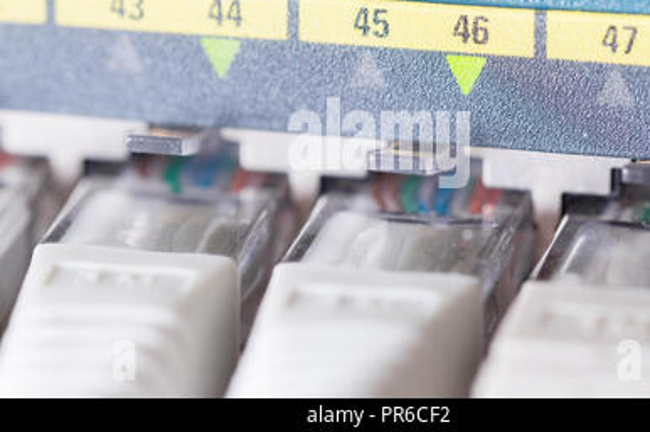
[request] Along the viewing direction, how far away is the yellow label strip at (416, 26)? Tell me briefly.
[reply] About 11.4 cm from the camera.
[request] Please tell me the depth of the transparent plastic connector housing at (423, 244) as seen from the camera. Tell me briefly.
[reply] Somewhere near 11.4 cm.
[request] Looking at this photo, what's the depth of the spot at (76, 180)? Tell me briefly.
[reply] Depth: 12.6 cm.
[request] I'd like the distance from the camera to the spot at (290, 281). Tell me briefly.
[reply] It's 10.8 cm away.
